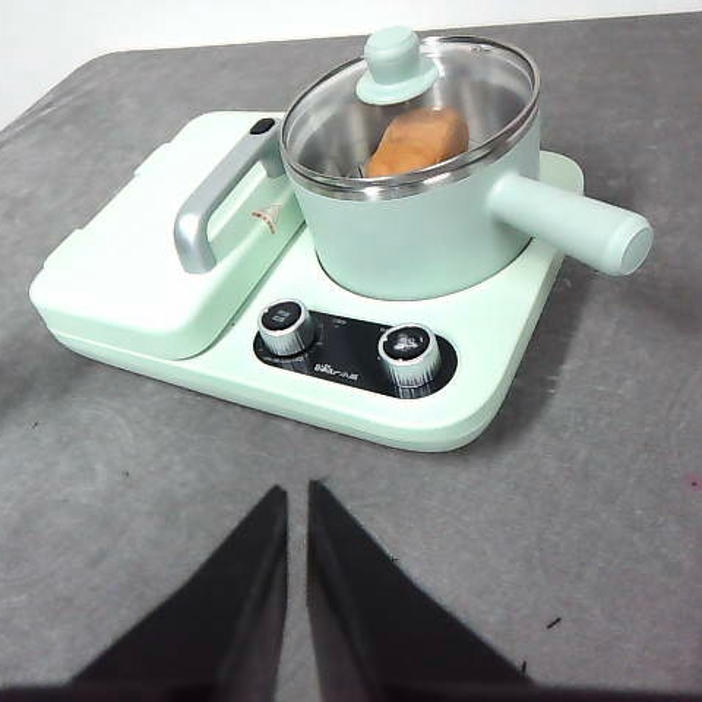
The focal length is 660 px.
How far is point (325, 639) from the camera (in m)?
0.099
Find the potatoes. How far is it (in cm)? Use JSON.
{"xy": [417, 144], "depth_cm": 38.2}
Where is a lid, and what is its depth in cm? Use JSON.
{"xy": [414, 110], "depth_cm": 39.8}
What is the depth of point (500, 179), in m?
0.362
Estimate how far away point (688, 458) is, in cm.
35.5
